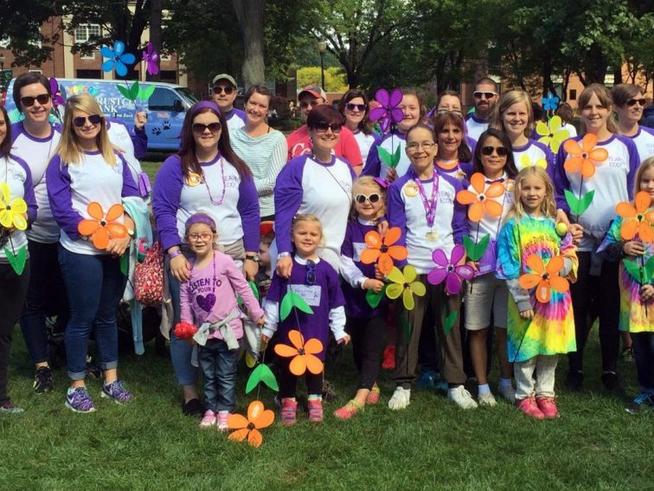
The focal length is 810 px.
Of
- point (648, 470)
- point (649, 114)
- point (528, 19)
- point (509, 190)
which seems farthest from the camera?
point (528, 19)

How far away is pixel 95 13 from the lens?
98.8 ft

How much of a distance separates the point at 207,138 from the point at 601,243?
2316 mm

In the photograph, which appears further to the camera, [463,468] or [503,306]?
[503,306]

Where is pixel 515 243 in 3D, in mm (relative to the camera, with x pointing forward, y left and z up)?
(4418, -1036, 10)

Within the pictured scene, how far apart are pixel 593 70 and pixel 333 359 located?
35.6 metres

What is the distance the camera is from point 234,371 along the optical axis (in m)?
4.50

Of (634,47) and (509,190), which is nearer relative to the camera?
(509,190)

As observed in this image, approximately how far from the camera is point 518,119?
4708 mm

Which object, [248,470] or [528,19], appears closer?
[248,470]

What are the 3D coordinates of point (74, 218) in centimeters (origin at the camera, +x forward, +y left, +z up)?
(439, 135, 14)

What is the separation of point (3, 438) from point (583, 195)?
3472 millimetres

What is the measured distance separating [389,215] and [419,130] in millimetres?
511

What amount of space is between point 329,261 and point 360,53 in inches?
1803

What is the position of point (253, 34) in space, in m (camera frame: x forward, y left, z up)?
(21.10, 1.92, 5.49)

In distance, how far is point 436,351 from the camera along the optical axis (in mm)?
5288

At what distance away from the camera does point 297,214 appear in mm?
4551

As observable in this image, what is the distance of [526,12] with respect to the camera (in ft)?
89.6

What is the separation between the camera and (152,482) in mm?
3800

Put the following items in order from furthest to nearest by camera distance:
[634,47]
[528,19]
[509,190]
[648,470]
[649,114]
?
1. [634,47]
2. [528,19]
3. [649,114]
4. [509,190]
5. [648,470]

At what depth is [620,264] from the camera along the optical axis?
454 centimetres

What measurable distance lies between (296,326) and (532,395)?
4.72ft

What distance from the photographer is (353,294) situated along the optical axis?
187 inches
